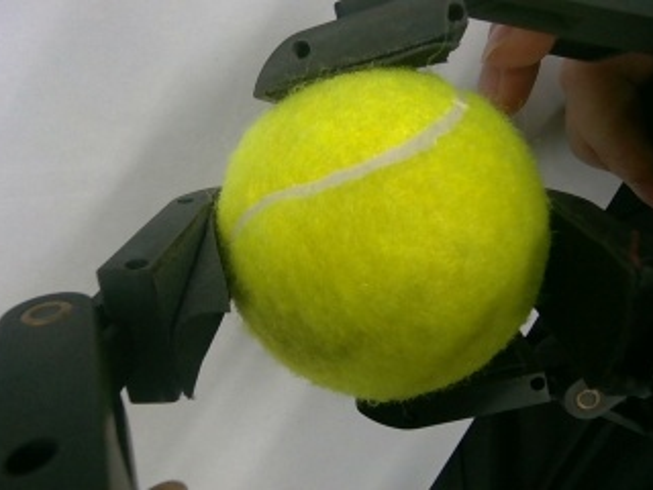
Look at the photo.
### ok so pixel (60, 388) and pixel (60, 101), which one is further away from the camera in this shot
Pixel (60, 101)

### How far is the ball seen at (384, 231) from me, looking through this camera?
About 2.5 inches

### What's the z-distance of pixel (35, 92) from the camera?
About 5.7 inches

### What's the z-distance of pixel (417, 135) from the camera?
About 2.6 inches

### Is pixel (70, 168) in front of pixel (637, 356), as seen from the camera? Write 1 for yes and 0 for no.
0

